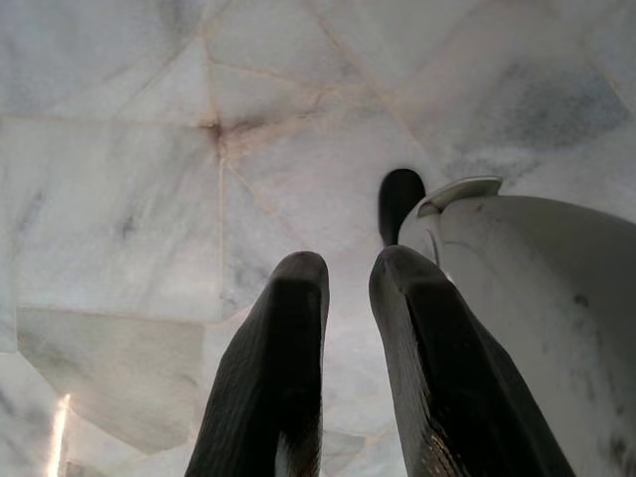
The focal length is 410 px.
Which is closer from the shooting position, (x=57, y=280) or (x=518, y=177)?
(x=518, y=177)

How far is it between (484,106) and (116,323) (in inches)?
27.83

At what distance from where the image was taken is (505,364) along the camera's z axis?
6.5cm

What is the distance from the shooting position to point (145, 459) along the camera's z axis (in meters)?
0.75

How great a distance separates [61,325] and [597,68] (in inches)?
38.26

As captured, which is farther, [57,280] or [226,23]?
[57,280]

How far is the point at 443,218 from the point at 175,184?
0.50 m

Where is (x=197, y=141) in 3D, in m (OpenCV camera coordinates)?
(-0.198, -0.156, 0.646)

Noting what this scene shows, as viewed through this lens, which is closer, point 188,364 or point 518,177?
point 518,177

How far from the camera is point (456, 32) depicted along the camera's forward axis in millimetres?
588

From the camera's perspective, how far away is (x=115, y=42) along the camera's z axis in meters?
0.64

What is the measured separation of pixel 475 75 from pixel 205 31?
1.365 feet

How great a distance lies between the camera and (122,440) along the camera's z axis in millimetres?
754

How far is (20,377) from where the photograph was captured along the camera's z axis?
0.76m

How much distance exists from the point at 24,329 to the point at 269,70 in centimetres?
64.2

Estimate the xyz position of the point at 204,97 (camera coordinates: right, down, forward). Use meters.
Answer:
(-0.183, -0.223, 0.635)

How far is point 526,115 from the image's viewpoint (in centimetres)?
59.7

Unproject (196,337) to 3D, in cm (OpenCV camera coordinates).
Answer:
(-21.5, 17.0, 69.8)

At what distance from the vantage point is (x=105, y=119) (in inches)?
25.86

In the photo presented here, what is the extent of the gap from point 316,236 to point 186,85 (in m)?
0.31

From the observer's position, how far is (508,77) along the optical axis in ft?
1.94
